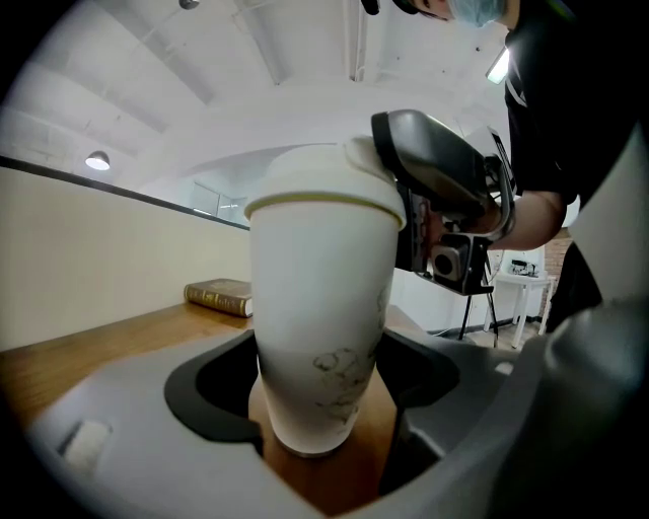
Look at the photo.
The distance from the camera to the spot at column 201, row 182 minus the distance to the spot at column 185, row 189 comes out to 462mm.
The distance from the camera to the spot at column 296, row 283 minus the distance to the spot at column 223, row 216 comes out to -3503mm.
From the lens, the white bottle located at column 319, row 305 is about 67mm away.
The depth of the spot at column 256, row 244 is 75mm.
